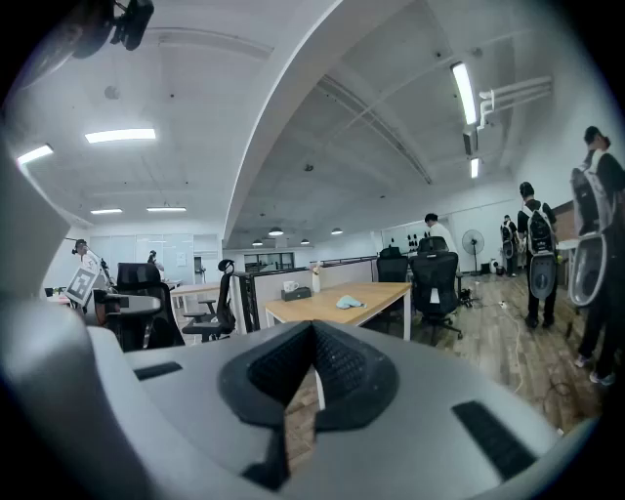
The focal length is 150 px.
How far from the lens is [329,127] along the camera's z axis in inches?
93.18

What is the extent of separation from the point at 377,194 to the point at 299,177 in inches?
127.57

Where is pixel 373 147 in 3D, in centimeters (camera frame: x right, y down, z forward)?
(143.4, -233.5, 289.9)

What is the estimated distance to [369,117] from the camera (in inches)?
80.37

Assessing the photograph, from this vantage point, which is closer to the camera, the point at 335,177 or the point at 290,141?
the point at 290,141

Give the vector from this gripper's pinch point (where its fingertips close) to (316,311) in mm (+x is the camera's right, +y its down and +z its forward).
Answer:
(39, 352, 798)

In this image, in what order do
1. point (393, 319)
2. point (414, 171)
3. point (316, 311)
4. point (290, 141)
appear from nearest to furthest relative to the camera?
point (316, 311) → point (393, 319) → point (290, 141) → point (414, 171)

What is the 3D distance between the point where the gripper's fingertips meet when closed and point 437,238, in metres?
1.779

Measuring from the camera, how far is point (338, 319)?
0.725 metres

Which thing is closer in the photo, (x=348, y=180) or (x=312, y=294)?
(x=312, y=294)

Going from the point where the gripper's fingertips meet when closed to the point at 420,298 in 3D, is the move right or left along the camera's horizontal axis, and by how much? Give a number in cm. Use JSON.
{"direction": "right", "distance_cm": 125.8}

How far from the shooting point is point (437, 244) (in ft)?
4.148

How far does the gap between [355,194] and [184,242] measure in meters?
6.487

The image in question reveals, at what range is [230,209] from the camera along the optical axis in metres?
2.556

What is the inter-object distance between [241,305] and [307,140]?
3.188 m

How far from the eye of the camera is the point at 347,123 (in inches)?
89.17

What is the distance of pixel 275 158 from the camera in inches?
124.19

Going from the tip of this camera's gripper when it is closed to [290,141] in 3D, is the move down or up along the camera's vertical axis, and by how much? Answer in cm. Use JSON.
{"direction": "up", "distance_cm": 228.8}

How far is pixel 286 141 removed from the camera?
2658mm

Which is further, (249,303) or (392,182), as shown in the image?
(392,182)

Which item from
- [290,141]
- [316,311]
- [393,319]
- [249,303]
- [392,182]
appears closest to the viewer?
[316,311]

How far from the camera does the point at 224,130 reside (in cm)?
204.9

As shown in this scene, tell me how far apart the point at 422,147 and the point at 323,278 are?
12.608ft

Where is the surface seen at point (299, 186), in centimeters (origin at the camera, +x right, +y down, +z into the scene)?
(-40.2, -199.1, 449.9)

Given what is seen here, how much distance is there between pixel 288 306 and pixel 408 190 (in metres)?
6.042

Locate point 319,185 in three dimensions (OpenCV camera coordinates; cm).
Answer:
(25.5, -203.6, 452.7)

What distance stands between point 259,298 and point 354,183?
4520mm
